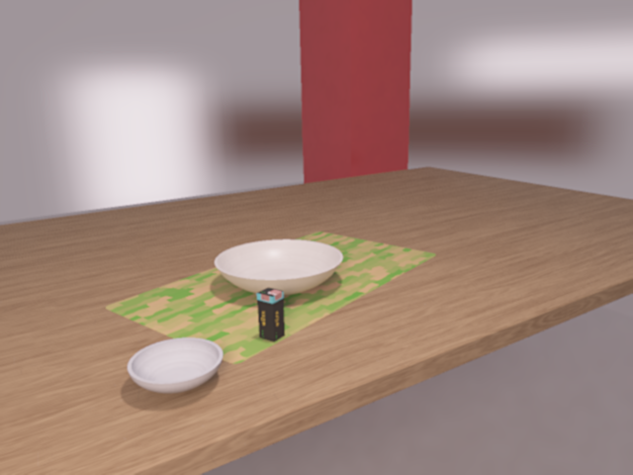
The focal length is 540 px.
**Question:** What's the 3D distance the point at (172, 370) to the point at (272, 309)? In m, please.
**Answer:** ~0.129 m.

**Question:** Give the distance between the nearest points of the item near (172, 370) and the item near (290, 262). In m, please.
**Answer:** ~0.147 m.

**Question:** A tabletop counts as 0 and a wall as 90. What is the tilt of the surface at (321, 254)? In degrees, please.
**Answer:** ~52 deg.

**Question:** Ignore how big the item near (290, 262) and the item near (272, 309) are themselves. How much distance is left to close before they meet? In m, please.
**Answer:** ~0.066 m.

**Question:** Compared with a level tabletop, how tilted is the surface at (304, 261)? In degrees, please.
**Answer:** ~37 deg.

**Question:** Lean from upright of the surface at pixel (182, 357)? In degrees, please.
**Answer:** ~52 deg.

